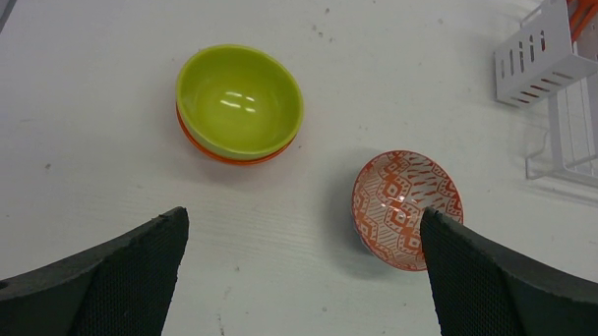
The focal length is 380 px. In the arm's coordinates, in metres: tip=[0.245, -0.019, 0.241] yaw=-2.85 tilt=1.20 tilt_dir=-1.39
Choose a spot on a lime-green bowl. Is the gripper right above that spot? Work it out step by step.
Lime-green bowl: at (239, 99)
Where the gripper would land: (244, 278)
Gap right in the image ≈ -0.018 m
Gap up in the image ≈ 0.165 m
Image right, in the arm's axes = (cos(yaw), sin(yaw)) = (cos(-2.85), sin(-2.85)) = (-0.958, -0.287)
Image up, in the arm's axes = (-sin(yaw), cos(yaw)) = (0.287, -0.958)
Move = gap right × image right + gap up × image up = -0.018 × (-0.958, -0.287) + 0.165 × (0.287, -0.958) = (0.065, -0.153) m
Target = tip + move = (0.245, -0.019) + (0.065, -0.153) = (0.310, -0.172) m
Length of the move = √(0.065² + (-0.153)²) = 0.166 m
Lined up (within 0.02 m)? 0.166 ≥ 0.02, so no
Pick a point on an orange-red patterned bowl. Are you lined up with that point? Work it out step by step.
Orange-red patterned bowl: at (400, 183)
Where the gripper would land: (244, 278)
Gap right in the image ≈ 0.156 m
Gap up in the image ≈ 0.099 m
Image right, in the arm's axes = (cos(yaw), sin(yaw)) = (cos(-2.85), sin(-2.85)) = (-0.958, -0.287)
Image up, in the arm's axes = (-sin(yaw), cos(yaw)) = (0.287, -0.958)
Move = gap right × image right + gap up × image up = 0.156 × (-0.958, -0.287) + 0.099 × (0.287, -0.958) = (-0.121, -0.140) m
Target = tip + move = (0.245, -0.019) + (-0.121, -0.140) = (0.124, -0.159) m
Length of the move = √((-0.121)² + (-0.140)²) = 0.185 m
Lined up (within 0.02 m)? 0.185 ≥ 0.02, so no
